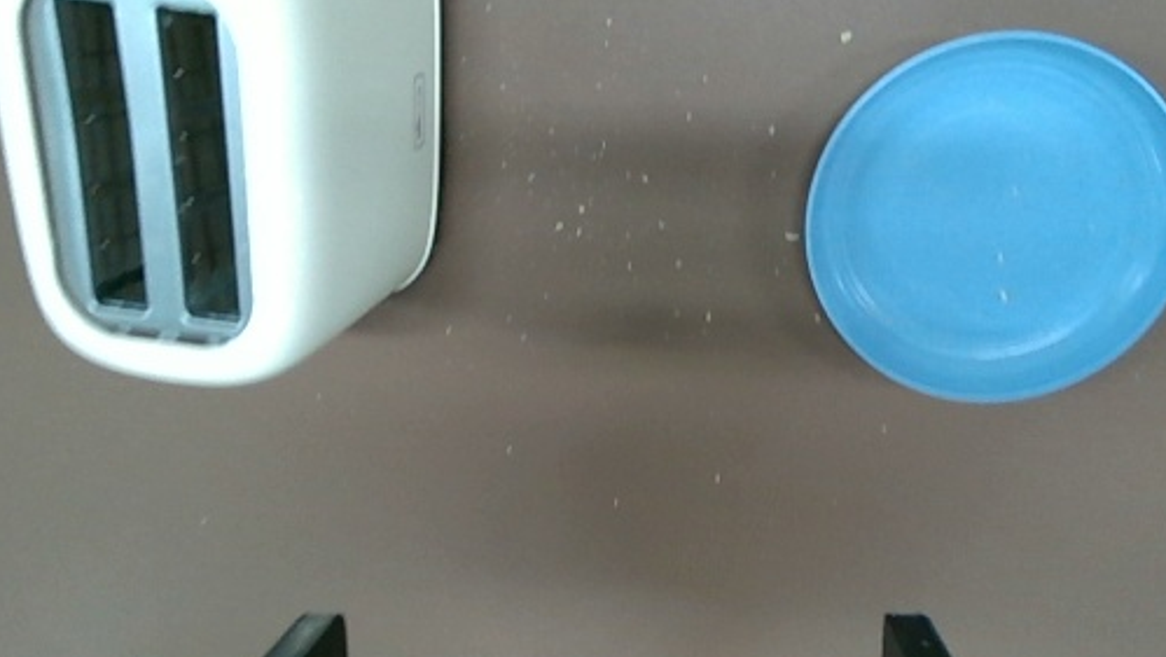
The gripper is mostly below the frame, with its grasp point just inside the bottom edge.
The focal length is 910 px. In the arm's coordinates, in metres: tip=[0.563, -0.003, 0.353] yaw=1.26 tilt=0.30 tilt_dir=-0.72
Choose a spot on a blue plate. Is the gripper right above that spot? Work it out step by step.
Blue plate: pixel (1003, 197)
Going straight down, the gripper lands at: (735, 169)
Gap right in the image ≈ 0.144 m
Gap up in the image ≈ -0.013 m
Image right, in the arm's axes = (cos(yaw), sin(yaw)) = (cos(1.26), sin(1.26)) = (0.306, 0.952)
Image up, in the arm's axes = (-sin(yaw), cos(yaw)) = (-0.952, 0.306)
Move = gap right × image right + gap up × image up = 0.144 × (0.306, 0.952) + (-0.013) × (-0.952, 0.306) = (0.056, 0.133) m
Target = tip + move = (0.563, -0.003) + (0.056, 0.133) = (0.619, 0.130) m
Length of the move = √(0.056² + 0.133²) = 0.144 m
Lined up (within 0.02 m)? 0.144 ≥ 0.02, so no
